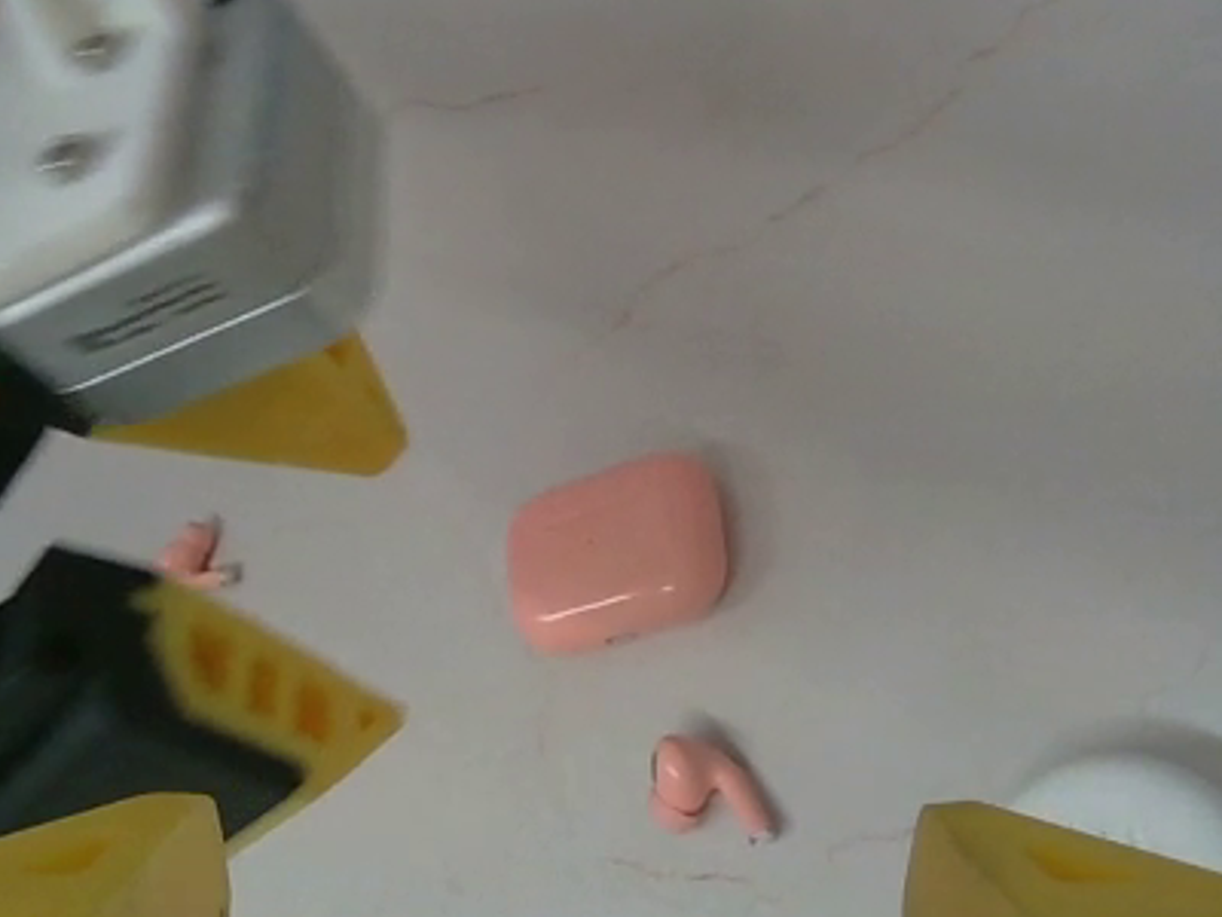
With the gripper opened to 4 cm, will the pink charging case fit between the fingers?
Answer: No.
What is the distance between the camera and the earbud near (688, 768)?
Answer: 27.2 cm.
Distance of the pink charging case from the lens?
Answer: 29.6 cm.
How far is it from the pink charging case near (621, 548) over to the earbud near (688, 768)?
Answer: 5.5 cm.
